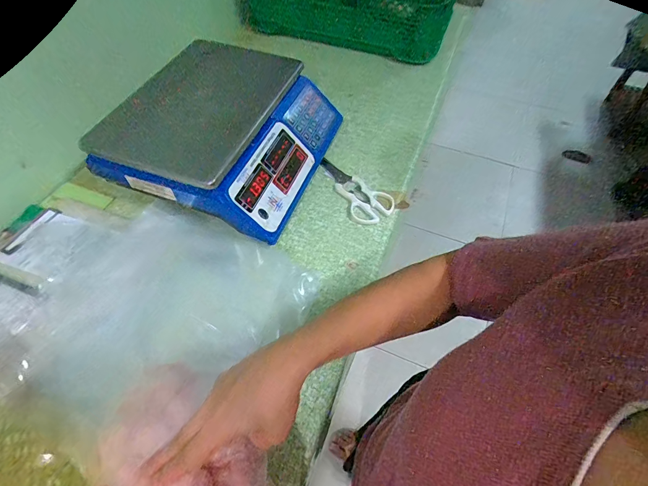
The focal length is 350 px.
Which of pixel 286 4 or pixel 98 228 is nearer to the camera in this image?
pixel 98 228

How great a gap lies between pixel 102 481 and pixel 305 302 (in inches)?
11.55

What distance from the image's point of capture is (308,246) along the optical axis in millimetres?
573

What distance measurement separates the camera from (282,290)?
51.2 cm

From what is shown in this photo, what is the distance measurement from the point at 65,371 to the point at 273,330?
25.3 cm

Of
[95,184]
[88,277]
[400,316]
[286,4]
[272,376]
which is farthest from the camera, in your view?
[286,4]

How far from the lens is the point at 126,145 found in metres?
0.53

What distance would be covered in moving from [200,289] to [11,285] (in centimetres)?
27.2

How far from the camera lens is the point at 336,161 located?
694mm

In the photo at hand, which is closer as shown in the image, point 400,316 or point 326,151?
point 400,316

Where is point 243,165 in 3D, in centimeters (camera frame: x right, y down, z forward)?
(-12.3, -12.0, 53.2)

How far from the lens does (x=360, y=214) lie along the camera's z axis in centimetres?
61.2

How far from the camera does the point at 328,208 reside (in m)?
0.62

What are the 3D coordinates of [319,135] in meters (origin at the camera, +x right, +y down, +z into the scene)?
(-0.009, -0.210, 0.675)

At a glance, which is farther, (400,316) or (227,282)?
(227,282)

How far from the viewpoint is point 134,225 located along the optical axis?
0.57 metres

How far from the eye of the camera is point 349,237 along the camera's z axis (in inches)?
23.00

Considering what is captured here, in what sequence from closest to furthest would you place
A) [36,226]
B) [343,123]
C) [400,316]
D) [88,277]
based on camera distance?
[400,316] < [88,277] < [36,226] < [343,123]

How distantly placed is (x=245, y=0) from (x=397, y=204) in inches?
31.18

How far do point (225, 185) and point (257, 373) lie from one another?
0.979 feet

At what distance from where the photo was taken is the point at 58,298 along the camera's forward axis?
1.570ft

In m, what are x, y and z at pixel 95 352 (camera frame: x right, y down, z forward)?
(-0.287, 0.138, 0.434)
